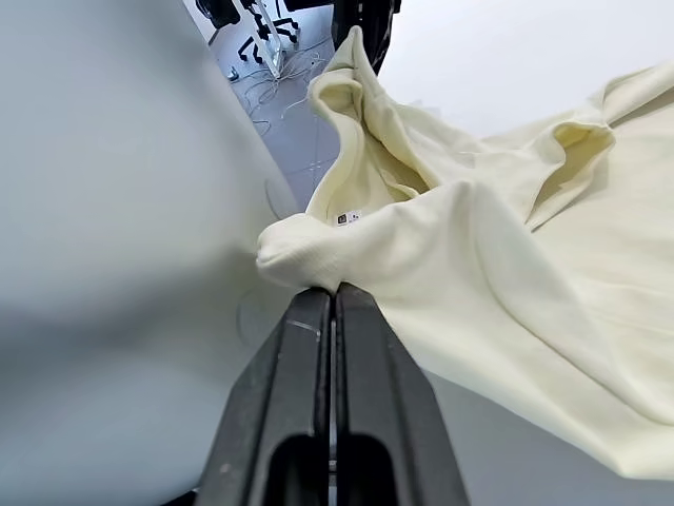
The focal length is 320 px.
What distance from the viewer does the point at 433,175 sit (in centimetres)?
19.8

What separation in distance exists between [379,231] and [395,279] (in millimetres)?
18

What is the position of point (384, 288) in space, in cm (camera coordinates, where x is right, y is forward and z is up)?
(1.6, 10.6, -0.6)

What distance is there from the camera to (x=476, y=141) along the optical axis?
0.250 m

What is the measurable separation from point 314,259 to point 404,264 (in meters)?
0.039

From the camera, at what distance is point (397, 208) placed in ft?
0.372

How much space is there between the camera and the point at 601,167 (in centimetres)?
20.6

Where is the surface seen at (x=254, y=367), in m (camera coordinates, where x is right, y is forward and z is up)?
(-0.016, 0.062, -0.019)

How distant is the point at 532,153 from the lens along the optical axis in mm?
220

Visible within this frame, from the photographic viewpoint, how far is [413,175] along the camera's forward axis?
19.9cm

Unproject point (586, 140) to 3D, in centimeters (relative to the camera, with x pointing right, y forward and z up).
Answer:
(16.1, 20.6, 8.4)

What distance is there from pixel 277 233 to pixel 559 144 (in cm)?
20.9

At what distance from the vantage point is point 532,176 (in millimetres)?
210

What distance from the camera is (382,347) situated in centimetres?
6.6

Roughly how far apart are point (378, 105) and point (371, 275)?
126 mm

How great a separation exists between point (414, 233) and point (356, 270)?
0.033 m

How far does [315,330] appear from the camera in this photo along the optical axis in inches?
2.75
